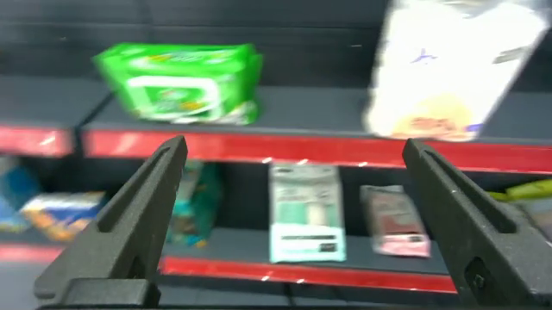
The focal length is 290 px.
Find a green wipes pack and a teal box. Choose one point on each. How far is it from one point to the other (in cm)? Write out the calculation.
Green wipes pack: at (185, 84), depth ≈ 36.8 cm
Teal box: at (200, 188), depth ≈ 64.2 cm
Offset across the image ≈ 17.1 cm
Depth offset = 64.2 - 36.8 = 27.4 cm
Total distance = sqrt(offset across the image^2 + depth offset^2) = sqrt(17.1^2 + 27.4^2) = 32.3 cm
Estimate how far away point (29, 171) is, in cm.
73.3
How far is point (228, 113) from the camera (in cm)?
40.2
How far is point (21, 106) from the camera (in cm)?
45.0
